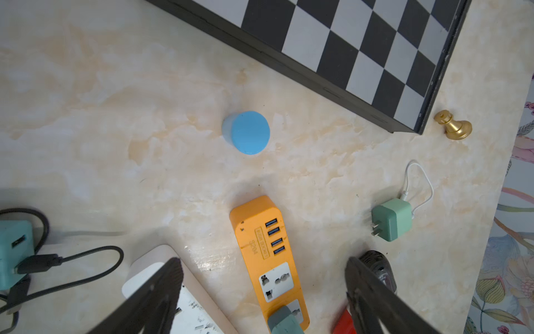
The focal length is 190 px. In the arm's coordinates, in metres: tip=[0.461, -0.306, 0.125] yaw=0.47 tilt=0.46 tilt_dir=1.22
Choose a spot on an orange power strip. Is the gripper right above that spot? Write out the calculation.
Orange power strip: pixel (256, 219)
Where the gripper would land: (228, 197)
Gap right in the image ≈ 0.021 m
Gap up in the image ≈ -0.013 m
Image right, in the arm's axes = (cos(yaw), sin(yaw)) = (cos(0.47), sin(0.47)) = (0.892, 0.453)
Image up, in the arm's axes = (-sin(yaw), cos(yaw)) = (-0.453, 0.892)
Move = gap right × image right + gap up × image up = 0.021 × (0.892, 0.453) + (-0.013) × (-0.453, 0.892) = (0.025, -0.002) m
New position = tip + move = (0.461, -0.306) + (0.025, -0.002) = (0.486, -0.308) m
Distance to move = √(0.025² + (-0.002)²) = 0.025 m
Lined up (within 0.02 m)? 0.025 ≥ 0.02, so no
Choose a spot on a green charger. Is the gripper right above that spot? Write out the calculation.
Green charger: pixel (392, 213)
Where the gripper would land: (228, 197)
Gap right in the image ≈ 0.212 m
Gap up in the image ≈ -0.038 m
Image right, in the arm's axes = (cos(yaw), sin(yaw)) = (cos(0.47), sin(0.47)) = (0.892, 0.453)
Image up, in the arm's axes = (-sin(yaw), cos(yaw)) = (-0.453, 0.892)
Move = gap right × image right + gap up × image up = 0.212 × (0.892, 0.453) + (-0.038) × (-0.453, 0.892) = (0.206, 0.062) m
New position = tip + move = (0.461, -0.306) + (0.206, 0.062) = (0.667, -0.244) m
Distance to move = √(0.206² + 0.062²) = 0.215 m
Lined up (within 0.02 m)? 0.215 ≥ 0.02, so no
